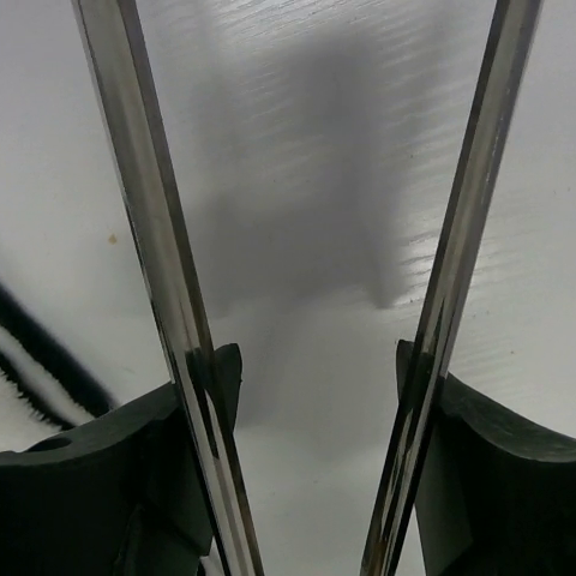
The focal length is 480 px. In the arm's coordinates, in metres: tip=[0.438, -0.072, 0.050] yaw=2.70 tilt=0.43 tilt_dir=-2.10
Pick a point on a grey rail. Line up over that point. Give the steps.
Grey rail: at (515, 17)
Spot straight below the gripper: (317, 320)
Error right in the image ~ 0.056 m
Error up in the image ~ 0.093 m
Image right, in the arm's axes = (cos(yaw), sin(yaw)) = (cos(2.70), sin(2.70)) = (-0.904, 0.427)
Image up, in the arm's axes = (-sin(yaw), cos(yaw)) = (-0.427, -0.904)
Move = error right * image right + error up * image up = 0.056 * (-0.904, 0.427) + 0.093 * (-0.427, -0.904) = (-0.090, -0.060) m
Target = tip + move = (0.438, -0.072) + (-0.090, -0.060) = (0.348, -0.132) m
Distance to move = sqrt((-0.090)**2 + (-0.060)**2) = 0.108 m
Lined up before the move (within 0.02 m)? 0.108 >= 0.02, so no
